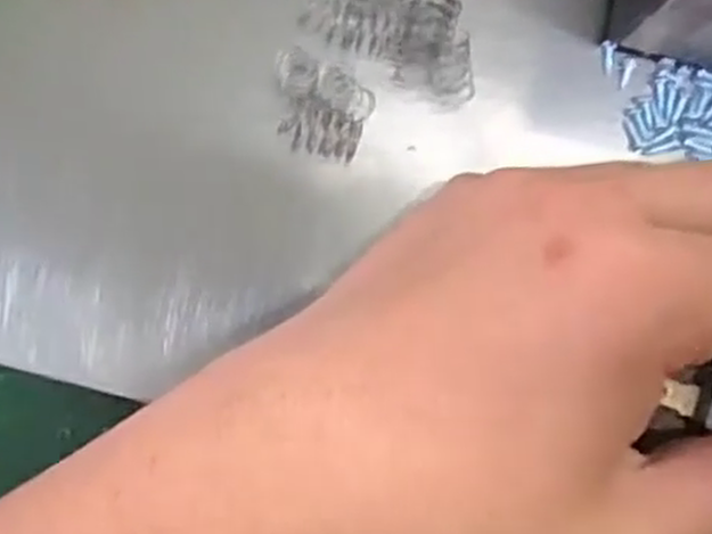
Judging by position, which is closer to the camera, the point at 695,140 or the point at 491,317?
the point at 491,317

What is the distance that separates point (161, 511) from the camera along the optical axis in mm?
181

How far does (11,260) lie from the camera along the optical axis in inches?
9.26

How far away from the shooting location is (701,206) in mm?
191

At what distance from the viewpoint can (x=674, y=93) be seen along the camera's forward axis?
0.839ft

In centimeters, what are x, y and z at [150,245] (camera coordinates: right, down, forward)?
(-5.6, -0.6, 23.8)

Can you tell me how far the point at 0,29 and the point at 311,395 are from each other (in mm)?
149

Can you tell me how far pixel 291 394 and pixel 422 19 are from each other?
0.364 ft

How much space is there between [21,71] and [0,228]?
47mm

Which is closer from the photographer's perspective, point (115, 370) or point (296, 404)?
point (296, 404)

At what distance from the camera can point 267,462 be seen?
0.18m

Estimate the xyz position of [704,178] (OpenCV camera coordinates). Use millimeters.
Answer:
(73, -19, 195)

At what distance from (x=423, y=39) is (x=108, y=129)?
3.59 inches

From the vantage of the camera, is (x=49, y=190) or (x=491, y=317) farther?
(x=49, y=190)

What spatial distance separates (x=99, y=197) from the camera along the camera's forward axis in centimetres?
24.0

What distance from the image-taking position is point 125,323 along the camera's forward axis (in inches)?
9.20

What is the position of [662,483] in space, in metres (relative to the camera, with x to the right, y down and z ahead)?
(0.062, 0.044, 0.195)

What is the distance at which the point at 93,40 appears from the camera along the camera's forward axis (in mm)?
252

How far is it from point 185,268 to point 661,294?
0.402 feet

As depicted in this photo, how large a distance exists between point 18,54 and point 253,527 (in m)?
0.15

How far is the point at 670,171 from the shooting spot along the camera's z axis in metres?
0.20
